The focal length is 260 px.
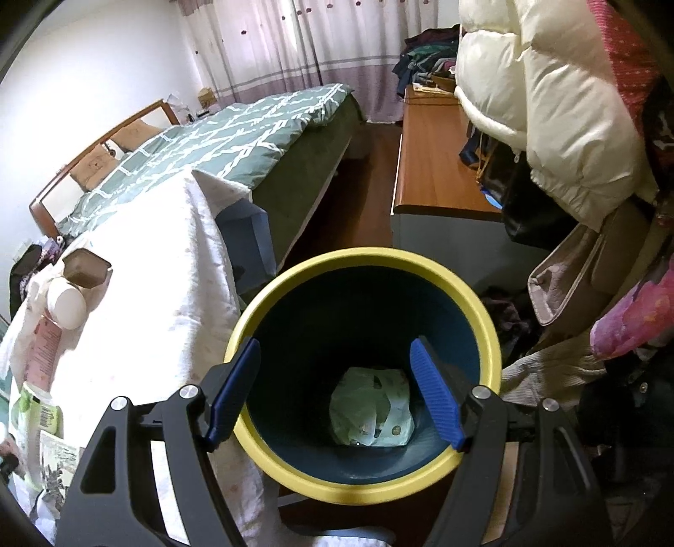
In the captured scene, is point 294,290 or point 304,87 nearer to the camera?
point 294,290

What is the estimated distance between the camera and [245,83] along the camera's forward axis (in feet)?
7.523

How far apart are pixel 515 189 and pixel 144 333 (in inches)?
17.27

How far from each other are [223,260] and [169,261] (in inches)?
3.89

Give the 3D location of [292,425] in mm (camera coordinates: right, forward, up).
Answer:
(-47, 254, -168)

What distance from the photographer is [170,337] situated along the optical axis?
0.576 feet

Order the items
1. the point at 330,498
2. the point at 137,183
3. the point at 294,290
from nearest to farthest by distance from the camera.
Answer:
the point at 330,498, the point at 294,290, the point at 137,183

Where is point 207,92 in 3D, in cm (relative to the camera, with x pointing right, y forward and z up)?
(-162.9, 240.5, 235.7)

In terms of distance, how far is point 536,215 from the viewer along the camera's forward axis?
0.252 meters

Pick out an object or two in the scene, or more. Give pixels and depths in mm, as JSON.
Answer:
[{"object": "pale green crumpled bag", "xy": [371, 412], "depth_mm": 350}, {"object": "yellow-rimmed blue bin", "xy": [484, 311], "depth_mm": 194}, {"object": "wooden bench", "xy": [438, 168], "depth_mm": 589}]

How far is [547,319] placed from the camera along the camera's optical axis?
202 mm

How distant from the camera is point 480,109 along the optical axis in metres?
0.222

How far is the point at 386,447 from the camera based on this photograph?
0.304m

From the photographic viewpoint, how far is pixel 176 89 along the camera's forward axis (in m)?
2.109

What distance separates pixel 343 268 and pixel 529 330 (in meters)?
0.510

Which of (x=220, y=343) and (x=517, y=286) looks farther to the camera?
(x=517, y=286)

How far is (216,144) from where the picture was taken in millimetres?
1137

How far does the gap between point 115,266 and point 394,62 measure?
2752 mm
